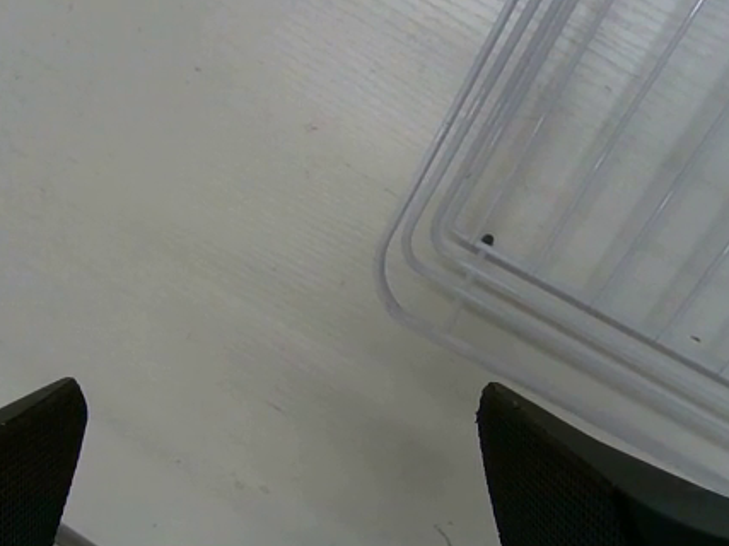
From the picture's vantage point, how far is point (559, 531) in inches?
3.99

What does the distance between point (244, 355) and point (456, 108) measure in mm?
167

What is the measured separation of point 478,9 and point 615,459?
0.251 meters

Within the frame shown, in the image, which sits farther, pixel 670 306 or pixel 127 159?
pixel 127 159

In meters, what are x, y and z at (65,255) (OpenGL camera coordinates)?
(-0.170, 0.010, -0.370)

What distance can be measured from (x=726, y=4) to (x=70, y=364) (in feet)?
1.221

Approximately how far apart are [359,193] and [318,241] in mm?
32

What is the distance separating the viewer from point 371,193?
12.98 inches

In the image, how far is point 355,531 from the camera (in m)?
0.369

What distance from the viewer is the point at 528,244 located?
0.320 meters

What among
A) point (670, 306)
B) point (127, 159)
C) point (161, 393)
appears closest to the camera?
point (670, 306)

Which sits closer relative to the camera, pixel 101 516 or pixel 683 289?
pixel 683 289

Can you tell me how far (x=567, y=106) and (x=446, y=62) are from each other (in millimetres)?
57

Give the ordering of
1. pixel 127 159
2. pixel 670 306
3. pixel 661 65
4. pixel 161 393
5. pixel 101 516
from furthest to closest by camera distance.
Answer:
pixel 101 516 → pixel 161 393 → pixel 127 159 → pixel 670 306 → pixel 661 65

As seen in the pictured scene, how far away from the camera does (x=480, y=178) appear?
319 millimetres

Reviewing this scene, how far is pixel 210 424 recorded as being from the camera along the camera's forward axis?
0.373m

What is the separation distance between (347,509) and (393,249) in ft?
0.489

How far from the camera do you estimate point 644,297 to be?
315mm

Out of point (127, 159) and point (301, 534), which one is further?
point (301, 534)

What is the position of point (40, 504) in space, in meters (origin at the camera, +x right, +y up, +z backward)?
(-0.061, -0.043, -0.117)

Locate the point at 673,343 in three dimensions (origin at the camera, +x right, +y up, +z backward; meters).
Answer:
(0.141, -0.033, -0.316)

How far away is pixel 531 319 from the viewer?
1.072ft

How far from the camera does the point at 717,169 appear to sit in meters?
0.300
